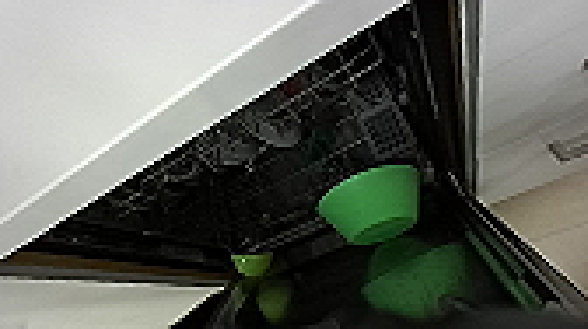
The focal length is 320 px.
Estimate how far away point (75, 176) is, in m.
0.217
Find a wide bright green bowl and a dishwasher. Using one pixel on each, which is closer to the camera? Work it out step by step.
Wide bright green bowl: at (369, 204), depth ≈ 55.1 cm
Dishwasher: at (369, 110), depth ≈ 65.2 cm
Comparison: 55.1 < 65.2
Closer: wide bright green bowl
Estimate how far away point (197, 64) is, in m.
0.170
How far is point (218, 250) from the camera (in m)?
0.825
